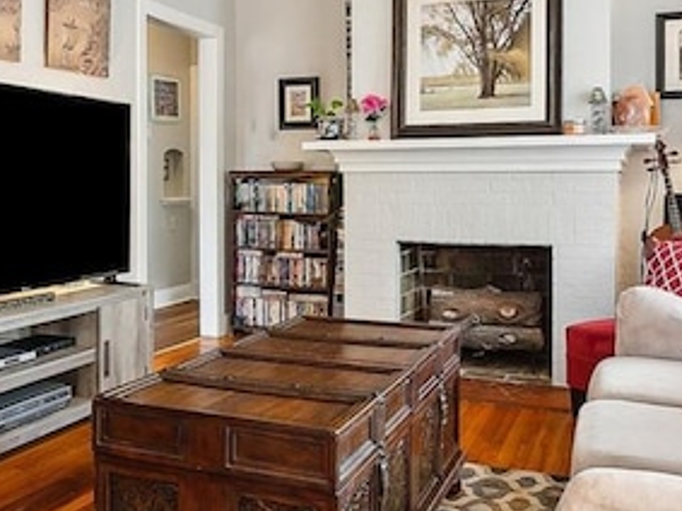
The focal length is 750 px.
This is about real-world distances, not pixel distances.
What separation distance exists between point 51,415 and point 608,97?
3.19 meters

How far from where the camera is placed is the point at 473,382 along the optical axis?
4.21m

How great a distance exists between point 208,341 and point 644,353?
3227 mm

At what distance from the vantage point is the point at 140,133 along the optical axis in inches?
170

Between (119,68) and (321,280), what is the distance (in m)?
1.91

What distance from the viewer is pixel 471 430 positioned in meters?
3.39

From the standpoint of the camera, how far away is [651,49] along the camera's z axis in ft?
14.5

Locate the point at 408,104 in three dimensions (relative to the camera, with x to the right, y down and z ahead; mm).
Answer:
(395, -899, 4391)

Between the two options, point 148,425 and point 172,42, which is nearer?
point 148,425

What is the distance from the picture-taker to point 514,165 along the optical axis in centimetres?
416

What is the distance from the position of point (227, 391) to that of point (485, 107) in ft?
9.44

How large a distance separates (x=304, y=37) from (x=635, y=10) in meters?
2.17

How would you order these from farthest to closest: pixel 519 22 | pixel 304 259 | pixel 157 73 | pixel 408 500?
pixel 157 73 → pixel 304 259 → pixel 519 22 → pixel 408 500

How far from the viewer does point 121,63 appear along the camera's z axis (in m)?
4.24

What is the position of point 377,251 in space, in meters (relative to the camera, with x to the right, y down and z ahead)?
(0.21, -0.03, 4.51)

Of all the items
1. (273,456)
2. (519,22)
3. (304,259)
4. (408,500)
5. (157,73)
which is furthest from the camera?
(157,73)

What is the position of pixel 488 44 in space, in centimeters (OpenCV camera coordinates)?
(83, -120, 420)

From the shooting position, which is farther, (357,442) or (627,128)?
(627,128)

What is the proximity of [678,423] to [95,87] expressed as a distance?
333 cm

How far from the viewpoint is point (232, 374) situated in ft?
6.63

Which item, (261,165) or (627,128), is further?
(261,165)

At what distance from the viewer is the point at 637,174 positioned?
176 inches

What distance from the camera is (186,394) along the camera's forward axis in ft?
6.06
